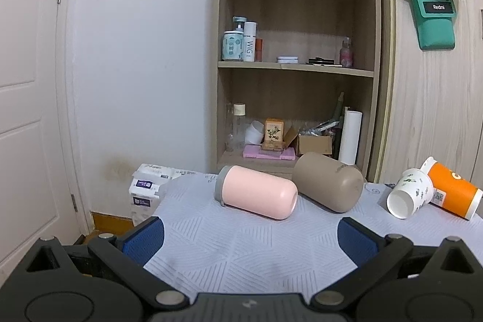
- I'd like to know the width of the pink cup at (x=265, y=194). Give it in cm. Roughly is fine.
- Just about 6 centimetres.
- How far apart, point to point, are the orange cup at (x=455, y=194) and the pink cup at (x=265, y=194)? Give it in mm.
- Just about 350 millimetres.
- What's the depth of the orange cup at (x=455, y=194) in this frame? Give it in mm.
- The camera is 379 millimetres from the orange cup at (x=455, y=194).
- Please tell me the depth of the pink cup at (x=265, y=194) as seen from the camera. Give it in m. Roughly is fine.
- Looks like 0.38 metres.
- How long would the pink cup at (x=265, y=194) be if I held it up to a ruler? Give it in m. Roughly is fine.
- It measures roughly 0.12 metres.
